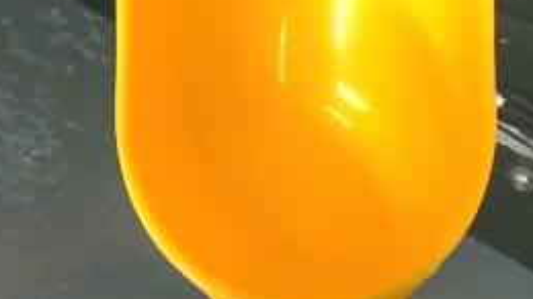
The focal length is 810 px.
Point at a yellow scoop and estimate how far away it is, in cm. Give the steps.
Pixel: (308, 95)
Edge pixels: (132, 196), (480, 196)
Apparent size = 480 − 132 = 348 px
Actual size ≈ 5.4 cm
Distance = focal length × actual size / apparent size = 810 × 5.4 / 348 = 12.6 cm
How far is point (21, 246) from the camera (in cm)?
52.8
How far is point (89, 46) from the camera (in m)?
0.39
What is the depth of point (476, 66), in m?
0.13
